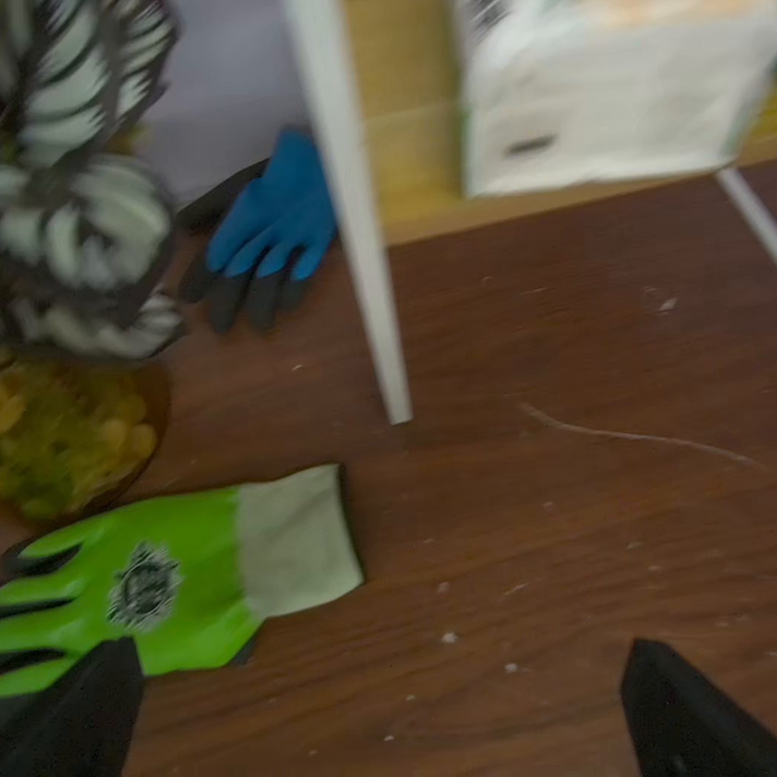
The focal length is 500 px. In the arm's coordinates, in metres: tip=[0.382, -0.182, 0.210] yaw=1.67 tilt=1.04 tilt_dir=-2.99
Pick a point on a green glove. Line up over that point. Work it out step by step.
Green glove: pixel (156, 579)
Where the gripper would land: (403, 682)
Gap right in the image ≈ -0.135 m
Gap up in the image ≈ 0.046 m
Image right, in the arm's axes = (cos(yaw), sin(yaw)) = (cos(1.67), sin(1.67)) = (-0.099, 0.995)
Image up, in the arm's axes = (-sin(yaw), cos(yaw)) = (-0.995, -0.099)
Move = gap right * image right + gap up * image up = -0.135 * (-0.099, 0.995) + 0.046 * (-0.995, -0.099) = (-0.032, -0.139) m
Goal = tip + move = (0.382, -0.182) + (-0.032, -0.139) = (0.350, -0.321) m
Distance to move = sqrt((-0.032)^2 + (-0.139)^2) = 0.143 m
Lined up before the move (within 0.02 m)? 0.143 >= 0.02, so no
